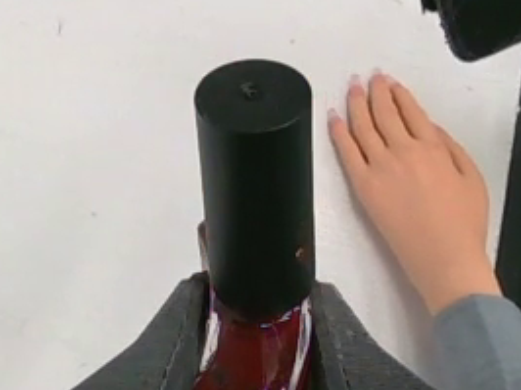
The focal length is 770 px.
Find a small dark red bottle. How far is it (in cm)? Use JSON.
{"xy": [253, 104], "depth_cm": 9.6}
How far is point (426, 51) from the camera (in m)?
0.607
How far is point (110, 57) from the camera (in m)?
0.552
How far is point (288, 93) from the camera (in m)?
0.098
